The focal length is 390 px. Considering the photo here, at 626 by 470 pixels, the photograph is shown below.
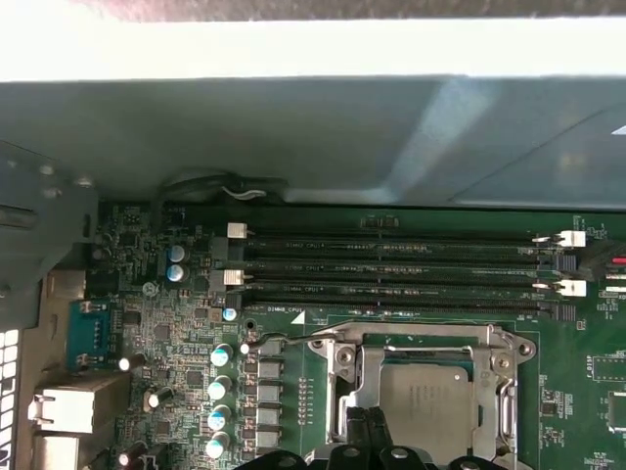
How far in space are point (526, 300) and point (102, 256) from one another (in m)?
0.200

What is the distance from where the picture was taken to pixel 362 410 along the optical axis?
0.131 m

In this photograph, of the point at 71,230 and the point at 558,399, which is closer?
the point at 71,230

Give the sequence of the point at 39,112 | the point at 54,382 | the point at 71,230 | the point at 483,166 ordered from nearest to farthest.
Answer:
the point at 39,112 → the point at 483,166 → the point at 71,230 → the point at 54,382

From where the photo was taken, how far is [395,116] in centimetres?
8.9

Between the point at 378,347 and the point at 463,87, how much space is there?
0.413ft

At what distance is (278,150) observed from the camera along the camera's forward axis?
0.120m

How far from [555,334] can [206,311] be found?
0.161 m

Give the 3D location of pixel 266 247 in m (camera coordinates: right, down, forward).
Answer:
(-0.022, 0.003, 0.182)

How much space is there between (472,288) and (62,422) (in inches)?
7.25

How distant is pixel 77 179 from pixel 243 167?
59 millimetres

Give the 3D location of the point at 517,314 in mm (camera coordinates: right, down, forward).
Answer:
(93, 34, 175)

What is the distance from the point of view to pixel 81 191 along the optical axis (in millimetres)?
143

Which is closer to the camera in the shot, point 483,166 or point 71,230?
point 483,166

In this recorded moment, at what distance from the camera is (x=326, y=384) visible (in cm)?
17.9

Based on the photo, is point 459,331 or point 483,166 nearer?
point 483,166

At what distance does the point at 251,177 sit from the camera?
0.156 metres

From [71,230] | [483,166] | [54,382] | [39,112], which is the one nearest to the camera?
[39,112]

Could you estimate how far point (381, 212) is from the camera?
18.2cm

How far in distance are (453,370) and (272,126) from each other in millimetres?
130

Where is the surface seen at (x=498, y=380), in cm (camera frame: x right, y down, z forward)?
(8.2, 6.2, 17.0)

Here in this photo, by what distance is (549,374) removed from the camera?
173mm

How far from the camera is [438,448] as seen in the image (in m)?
0.166
